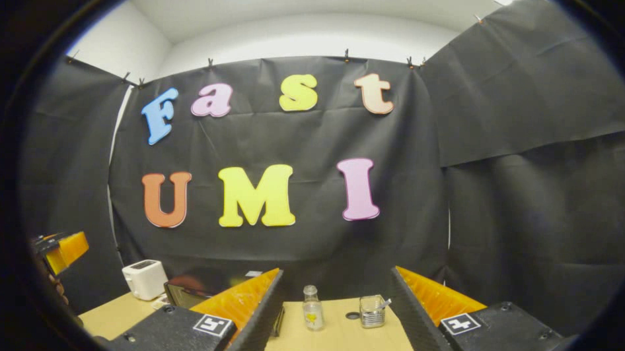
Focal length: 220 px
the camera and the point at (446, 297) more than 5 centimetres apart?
Yes.
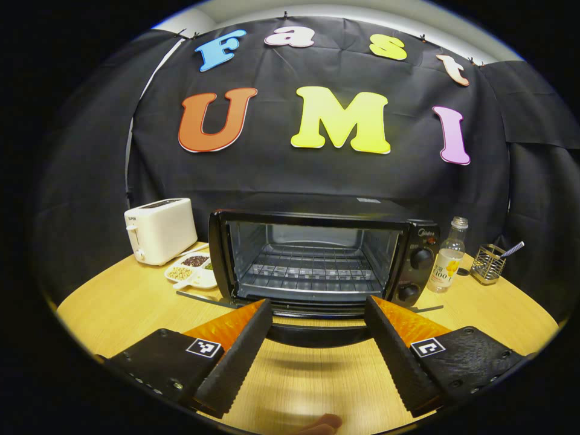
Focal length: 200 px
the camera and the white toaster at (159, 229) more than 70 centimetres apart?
No.
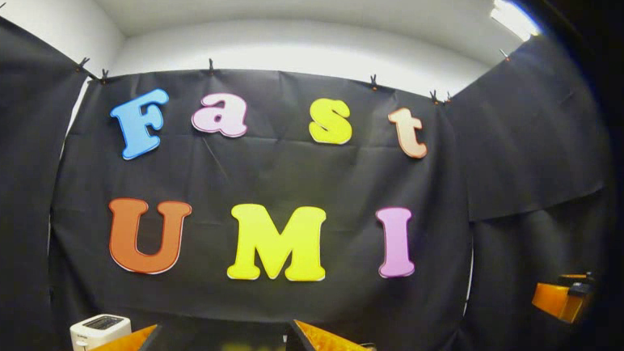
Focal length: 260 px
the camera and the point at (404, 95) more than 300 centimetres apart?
No.
